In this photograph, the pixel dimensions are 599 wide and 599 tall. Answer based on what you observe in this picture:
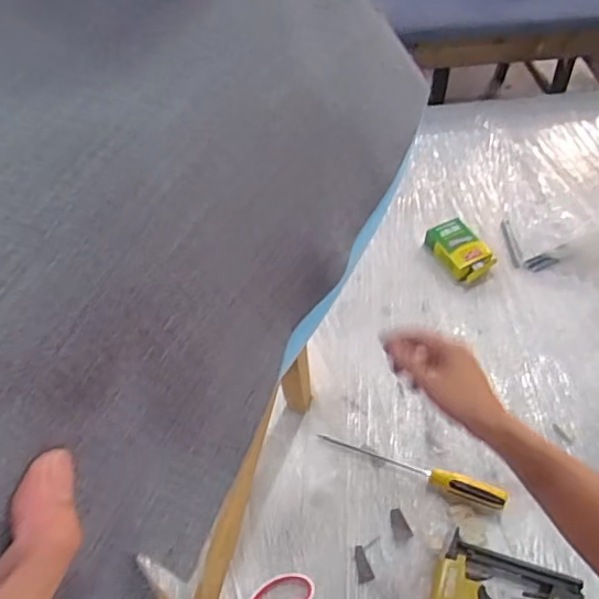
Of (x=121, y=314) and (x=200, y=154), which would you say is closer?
(x=121, y=314)

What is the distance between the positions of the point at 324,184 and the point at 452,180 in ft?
3.413

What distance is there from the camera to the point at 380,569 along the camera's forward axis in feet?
2.639

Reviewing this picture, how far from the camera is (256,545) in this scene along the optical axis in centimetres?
83.0

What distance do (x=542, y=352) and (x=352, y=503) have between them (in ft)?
1.407

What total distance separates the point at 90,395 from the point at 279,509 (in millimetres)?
691

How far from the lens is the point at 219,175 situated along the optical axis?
0.286 meters

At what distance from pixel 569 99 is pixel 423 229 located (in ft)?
1.845

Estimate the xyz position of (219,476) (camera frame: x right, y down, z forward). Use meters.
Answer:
(-0.035, 0.077, 0.264)

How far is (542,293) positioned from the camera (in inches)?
43.76

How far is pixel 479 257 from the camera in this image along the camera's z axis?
112.6 cm

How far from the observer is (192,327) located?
26.1cm

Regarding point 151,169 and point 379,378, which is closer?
point 151,169

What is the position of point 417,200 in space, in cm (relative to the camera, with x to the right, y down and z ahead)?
(24.0, -19.6, 127.0)

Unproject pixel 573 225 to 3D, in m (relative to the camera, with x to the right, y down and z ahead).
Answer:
(0.524, -0.140, 1.186)

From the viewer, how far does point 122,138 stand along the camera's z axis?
0.274 m

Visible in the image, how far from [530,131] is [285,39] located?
1206 mm

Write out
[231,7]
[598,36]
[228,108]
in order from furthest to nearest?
1. [598,36]
2. [231,7]
3. [228,108]

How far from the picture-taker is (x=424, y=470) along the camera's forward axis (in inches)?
35.03

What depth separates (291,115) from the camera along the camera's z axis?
1.075 ft

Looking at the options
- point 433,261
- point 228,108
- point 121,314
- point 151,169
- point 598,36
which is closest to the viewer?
point 121,314

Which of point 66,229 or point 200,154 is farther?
point 200,154

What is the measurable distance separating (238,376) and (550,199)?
114.2 centimetres
